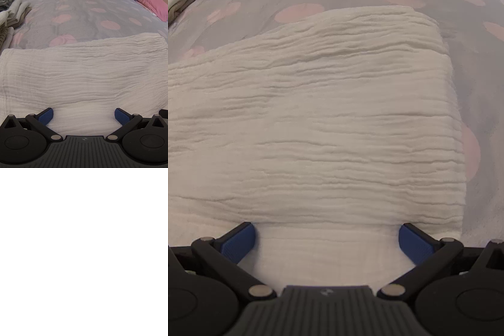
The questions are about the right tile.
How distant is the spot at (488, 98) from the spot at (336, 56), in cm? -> About 17.2 centimetres.
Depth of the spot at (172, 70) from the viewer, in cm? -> About 20.5 centimetres.
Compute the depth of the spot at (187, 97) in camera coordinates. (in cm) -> About 19.0 centimetres.
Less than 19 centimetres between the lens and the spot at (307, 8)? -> No.
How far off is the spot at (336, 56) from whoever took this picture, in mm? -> About 183 millimetres.
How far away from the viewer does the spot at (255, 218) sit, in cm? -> About 14.7 centimetres.
